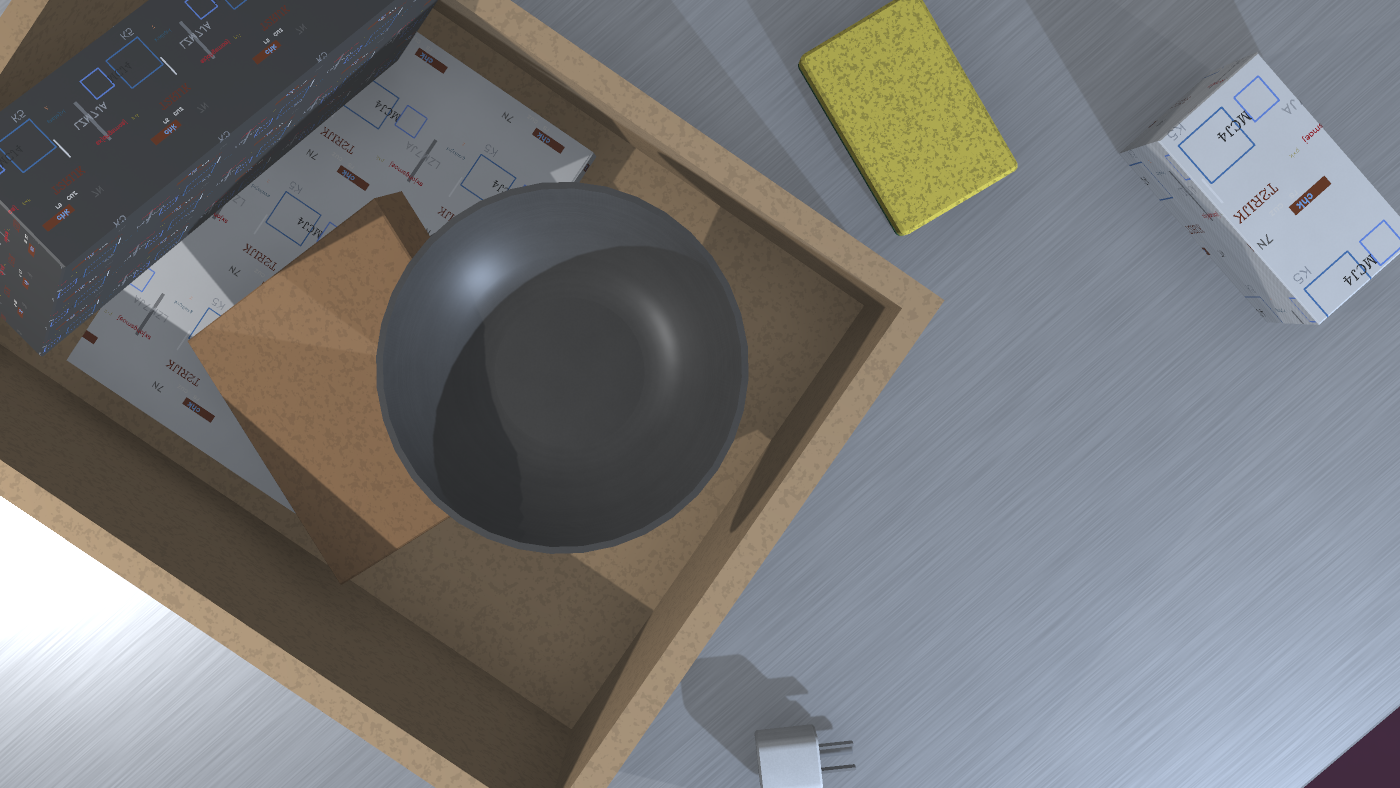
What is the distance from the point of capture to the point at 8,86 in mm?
753

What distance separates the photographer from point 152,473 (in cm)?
87.1

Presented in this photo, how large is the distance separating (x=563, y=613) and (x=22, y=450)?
28.7cm

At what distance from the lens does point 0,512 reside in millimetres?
920

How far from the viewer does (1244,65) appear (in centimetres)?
83.1

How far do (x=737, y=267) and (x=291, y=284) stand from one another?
0.23 m

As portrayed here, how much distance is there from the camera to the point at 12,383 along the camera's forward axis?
2.825 ft

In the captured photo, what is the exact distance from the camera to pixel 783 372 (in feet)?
3.00

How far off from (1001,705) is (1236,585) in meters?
0.14

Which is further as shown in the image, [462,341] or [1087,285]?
[1087,285]

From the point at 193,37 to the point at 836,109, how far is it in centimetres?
33.9

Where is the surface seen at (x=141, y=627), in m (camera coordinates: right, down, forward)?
(-0.298, 0.124, 0.924)

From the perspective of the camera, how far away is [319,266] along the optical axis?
2.699 feet

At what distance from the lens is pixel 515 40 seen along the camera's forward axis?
738mm

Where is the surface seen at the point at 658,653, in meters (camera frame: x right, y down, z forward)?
(-0.018, 0.115, 0.771)

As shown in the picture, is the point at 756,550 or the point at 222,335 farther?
the point at 222,335

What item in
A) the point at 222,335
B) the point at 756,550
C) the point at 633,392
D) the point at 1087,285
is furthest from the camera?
the point at 1087,285
